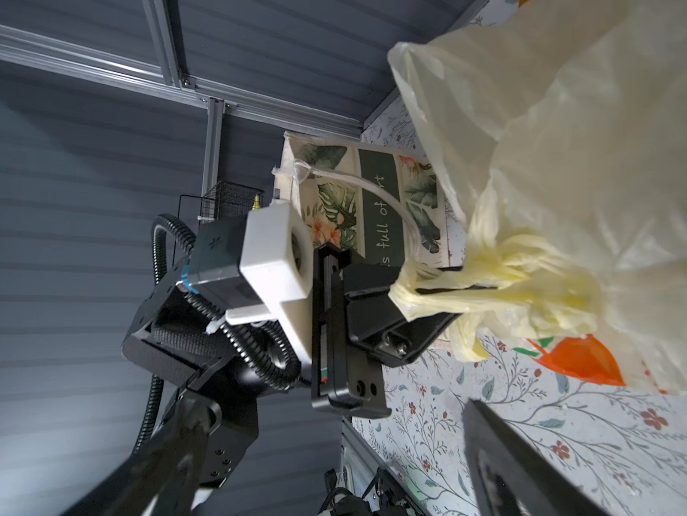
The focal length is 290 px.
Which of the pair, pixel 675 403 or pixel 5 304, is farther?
pixel 5 304

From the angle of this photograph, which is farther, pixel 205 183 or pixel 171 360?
pixel 205 183

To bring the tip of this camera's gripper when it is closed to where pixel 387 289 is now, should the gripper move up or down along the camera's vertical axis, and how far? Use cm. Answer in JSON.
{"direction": "up", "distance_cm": 3.2}

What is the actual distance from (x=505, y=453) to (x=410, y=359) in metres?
0.119

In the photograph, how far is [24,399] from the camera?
1.746 feet

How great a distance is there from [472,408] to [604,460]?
285 mm

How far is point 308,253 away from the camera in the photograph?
135mm

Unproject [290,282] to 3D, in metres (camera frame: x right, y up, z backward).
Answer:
(-0.022, -0.009, -0.116)

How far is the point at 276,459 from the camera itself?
2.326 feet

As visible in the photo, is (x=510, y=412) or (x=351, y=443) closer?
(x=510, y=412)

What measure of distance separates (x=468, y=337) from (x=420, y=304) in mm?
43

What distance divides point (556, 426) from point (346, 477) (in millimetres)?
602

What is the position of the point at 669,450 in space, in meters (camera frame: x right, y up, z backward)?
(0.246, -0.136, -0.227)

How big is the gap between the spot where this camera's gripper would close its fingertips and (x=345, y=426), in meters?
0.759

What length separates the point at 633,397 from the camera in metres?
0.246

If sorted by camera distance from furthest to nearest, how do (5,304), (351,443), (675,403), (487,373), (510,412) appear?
(351,443)
(5,304)
(487,373)
(510,412)
(675,403)

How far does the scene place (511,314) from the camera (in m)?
0.122

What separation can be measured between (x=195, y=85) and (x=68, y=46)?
23.0 centimetres

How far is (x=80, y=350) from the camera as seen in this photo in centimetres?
56.7

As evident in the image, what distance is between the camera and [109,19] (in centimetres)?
50.1

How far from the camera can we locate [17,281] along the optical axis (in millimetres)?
536

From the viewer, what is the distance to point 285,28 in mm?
514

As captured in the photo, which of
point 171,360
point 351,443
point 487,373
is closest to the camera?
point 171,360

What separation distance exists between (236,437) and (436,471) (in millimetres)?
371

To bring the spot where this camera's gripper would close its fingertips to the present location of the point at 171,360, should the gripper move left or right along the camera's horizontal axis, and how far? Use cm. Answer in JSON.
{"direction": "left", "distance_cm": 11.3}

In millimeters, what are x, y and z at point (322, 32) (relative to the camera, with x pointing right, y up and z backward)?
(-39, 388, -521)

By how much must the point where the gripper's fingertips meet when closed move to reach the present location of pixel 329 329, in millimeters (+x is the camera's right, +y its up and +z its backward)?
(-6, 9, -75)
